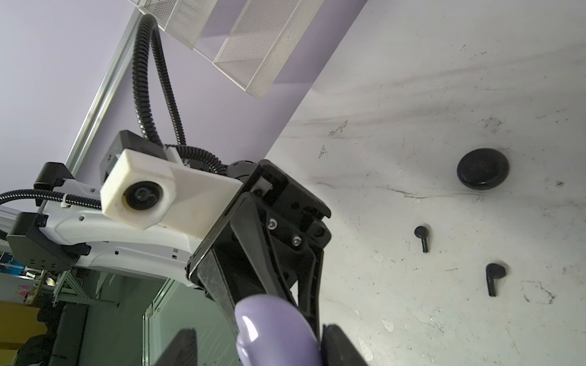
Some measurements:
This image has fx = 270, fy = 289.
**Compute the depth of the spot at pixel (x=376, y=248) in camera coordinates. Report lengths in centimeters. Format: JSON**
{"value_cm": 42.9}

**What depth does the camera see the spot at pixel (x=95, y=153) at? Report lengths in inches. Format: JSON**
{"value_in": 22.7}

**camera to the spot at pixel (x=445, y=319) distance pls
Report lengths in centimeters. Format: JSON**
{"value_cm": 34.3}

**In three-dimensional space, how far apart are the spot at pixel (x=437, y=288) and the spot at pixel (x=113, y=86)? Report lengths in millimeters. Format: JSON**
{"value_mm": 657}

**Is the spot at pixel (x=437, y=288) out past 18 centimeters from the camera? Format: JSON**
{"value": true}

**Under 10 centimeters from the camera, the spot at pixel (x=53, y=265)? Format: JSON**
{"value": false}

